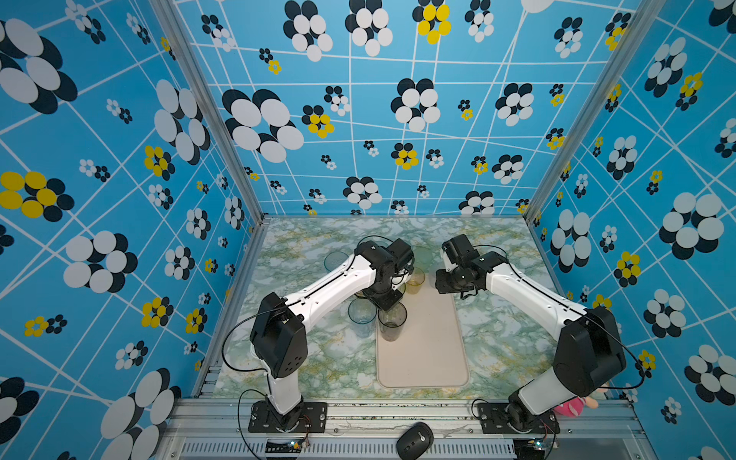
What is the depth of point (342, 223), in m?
1.201
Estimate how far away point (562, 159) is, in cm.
100.7
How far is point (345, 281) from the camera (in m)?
0.531
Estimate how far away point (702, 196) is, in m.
0.601
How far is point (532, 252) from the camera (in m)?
1.111
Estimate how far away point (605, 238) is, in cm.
86.1
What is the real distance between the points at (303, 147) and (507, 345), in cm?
95.7
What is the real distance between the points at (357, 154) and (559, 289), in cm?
90.2
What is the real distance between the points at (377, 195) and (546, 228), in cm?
71.2
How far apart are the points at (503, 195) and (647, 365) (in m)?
0.706
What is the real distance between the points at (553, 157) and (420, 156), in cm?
48.7
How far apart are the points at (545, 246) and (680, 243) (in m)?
0.514
